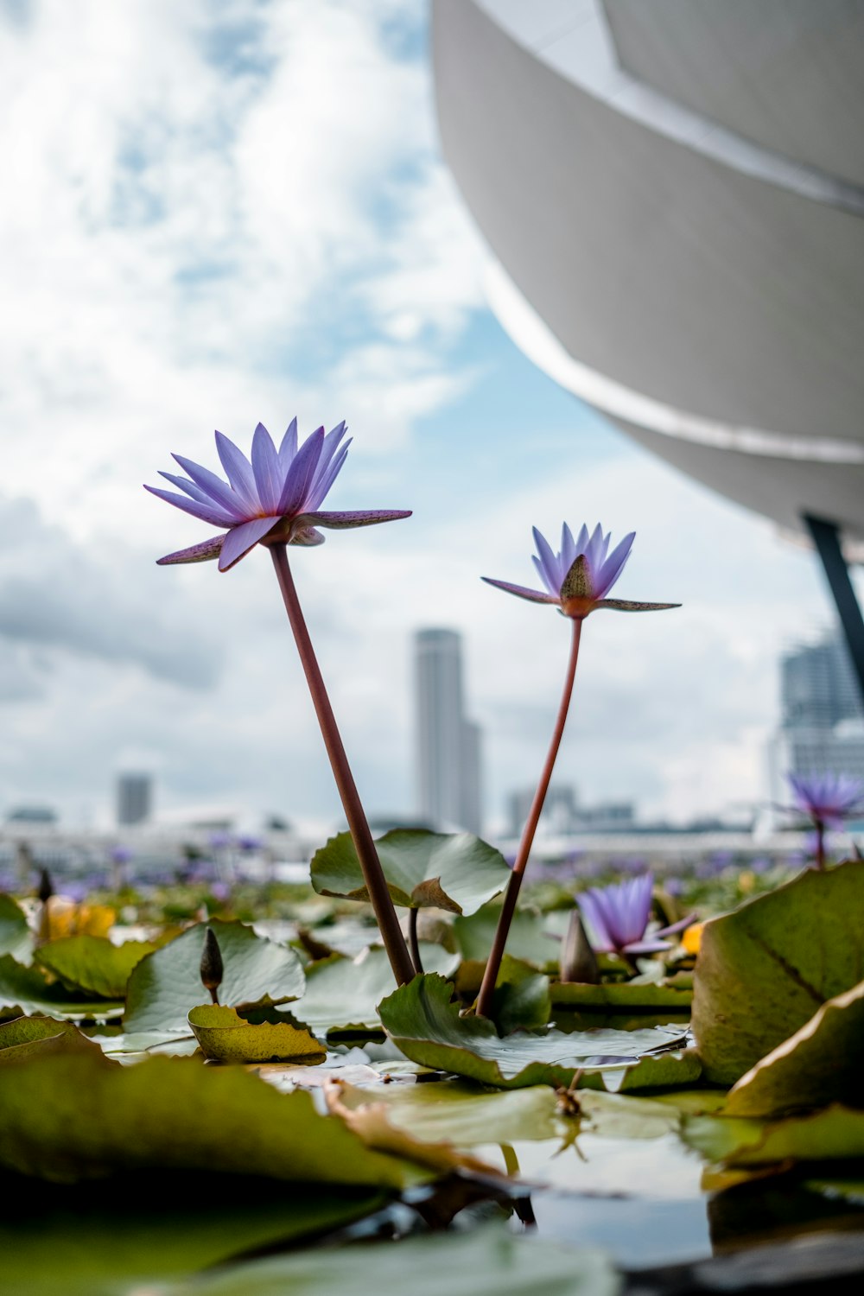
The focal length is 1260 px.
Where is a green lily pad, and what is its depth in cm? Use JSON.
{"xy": [505, 1057], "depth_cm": 59.8}
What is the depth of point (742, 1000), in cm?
53.0
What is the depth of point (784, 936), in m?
0.518
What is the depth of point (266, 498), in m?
0.594
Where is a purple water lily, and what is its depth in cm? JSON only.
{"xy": [279, 524], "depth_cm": 59.9}
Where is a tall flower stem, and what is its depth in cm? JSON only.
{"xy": [344, 778], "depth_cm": 59.5}
